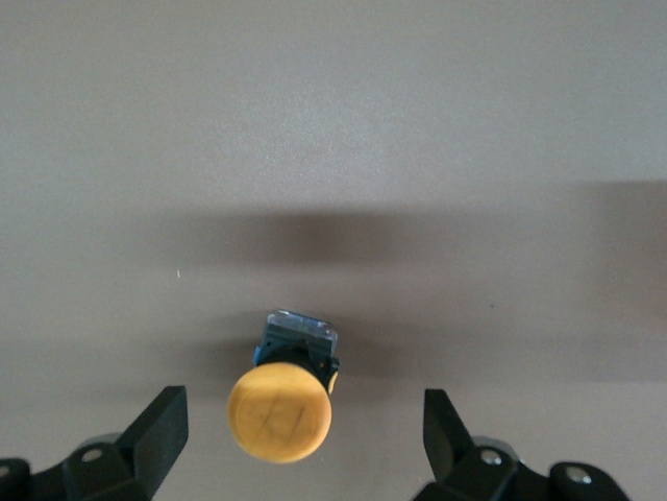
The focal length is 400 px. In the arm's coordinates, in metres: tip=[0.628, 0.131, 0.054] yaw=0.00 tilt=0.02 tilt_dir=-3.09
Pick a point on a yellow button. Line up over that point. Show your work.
Yellow button: at (278, 407)
Where the gripper would land: (309, 399)
Gap right in the picture ≈ -0.010 m
Gap up in the picture ≈ 0.006 m
Picture right, in the arm's axes = (cos(yaw), sin(yaw)) = (cos(0.00), sin(0.00)) = (1.000, 0.000)
Picture up, in the arm's axes = (-sin(yaw), cos(yaw)) = (0.000, 1.000)
Move = gap right × picture right + gap up × picture up = -0.010 × (1.000, 0.000) + 0.006 × (0.000, 1.000) = (-0.010, 0.006) m
Target = tip + move = (0.628, 0.131) + (-0.010, 0.006) = (0.618, 0.137) m
Length of the move = √((-0.010)² + 0.006²) = 0.012 m
Lined up before moving (within 0.02 m)? 0.012 < 0.02, so yes
